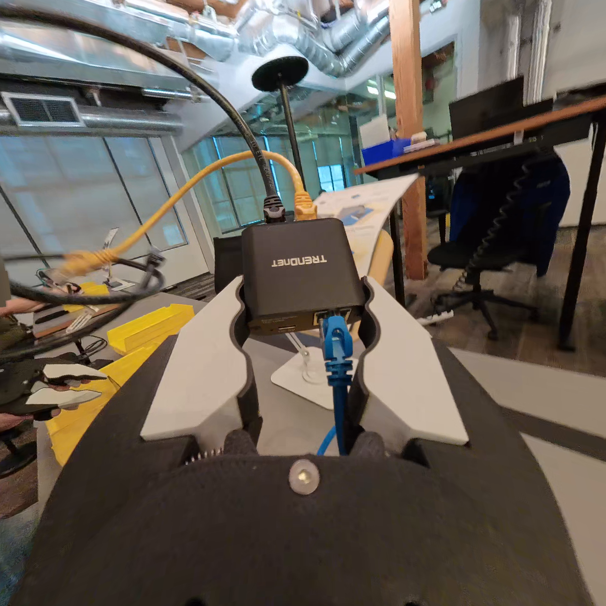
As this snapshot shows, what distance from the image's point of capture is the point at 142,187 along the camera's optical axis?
15.539 feet

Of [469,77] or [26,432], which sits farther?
[469,77]

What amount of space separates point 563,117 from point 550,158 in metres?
0.613

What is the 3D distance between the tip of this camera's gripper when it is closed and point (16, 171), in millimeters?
5628

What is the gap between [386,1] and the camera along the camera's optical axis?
7.251 feet

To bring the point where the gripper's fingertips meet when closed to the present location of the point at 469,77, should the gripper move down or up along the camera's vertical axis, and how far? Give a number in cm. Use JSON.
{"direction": "up", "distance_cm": 251.1}

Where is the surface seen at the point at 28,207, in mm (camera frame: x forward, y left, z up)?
(3733, 4034, 1402)

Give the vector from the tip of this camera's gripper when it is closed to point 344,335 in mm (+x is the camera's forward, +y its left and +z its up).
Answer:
(-52, -16, -28)

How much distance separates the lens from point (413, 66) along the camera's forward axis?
6.906 feet

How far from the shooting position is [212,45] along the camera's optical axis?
108.72 inches

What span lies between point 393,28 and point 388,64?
1454mm

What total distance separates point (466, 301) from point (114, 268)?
5.262m

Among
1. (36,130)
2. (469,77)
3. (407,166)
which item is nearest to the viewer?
(407,166)

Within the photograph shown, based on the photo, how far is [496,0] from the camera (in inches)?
107.76

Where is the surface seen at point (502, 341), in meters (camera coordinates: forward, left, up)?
(1.624, -1.277, -0.245)

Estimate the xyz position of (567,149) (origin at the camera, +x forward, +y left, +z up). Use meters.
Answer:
(2.963, -3.084, 1.793)

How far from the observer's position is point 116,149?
4.375 m

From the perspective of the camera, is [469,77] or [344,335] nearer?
[344,335]

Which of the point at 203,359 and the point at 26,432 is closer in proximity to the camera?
the point at 203,359

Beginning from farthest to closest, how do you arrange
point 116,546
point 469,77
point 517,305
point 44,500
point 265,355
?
point 469,77 > point 517,305 > point 265,355 > point 44,500 > point 116,546

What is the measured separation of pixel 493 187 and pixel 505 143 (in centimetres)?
45.4

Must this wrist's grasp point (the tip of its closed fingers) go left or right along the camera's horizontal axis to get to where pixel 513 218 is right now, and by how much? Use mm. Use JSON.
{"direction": "right", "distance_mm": 1293}

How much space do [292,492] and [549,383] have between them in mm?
625

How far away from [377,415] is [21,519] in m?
0.756

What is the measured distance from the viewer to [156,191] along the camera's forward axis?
16.124 feet

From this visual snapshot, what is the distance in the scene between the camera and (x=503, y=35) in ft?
9.580

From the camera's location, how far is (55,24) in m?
0.120
